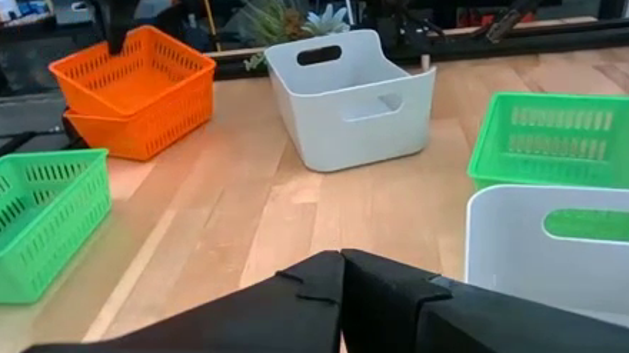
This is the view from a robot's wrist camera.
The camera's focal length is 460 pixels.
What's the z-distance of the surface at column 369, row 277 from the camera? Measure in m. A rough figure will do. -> Maybe 0.08 metres.
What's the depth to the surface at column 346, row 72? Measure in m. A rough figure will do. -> It's roughly 0.61 metres from the lens.
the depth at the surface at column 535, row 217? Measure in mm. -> 257 millimetres, roughly.
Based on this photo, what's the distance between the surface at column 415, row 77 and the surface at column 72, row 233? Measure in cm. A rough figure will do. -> Somewhere around 33 centimetres.
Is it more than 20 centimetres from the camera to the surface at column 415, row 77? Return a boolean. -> True
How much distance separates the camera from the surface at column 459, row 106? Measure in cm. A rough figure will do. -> About 57 centimetres.
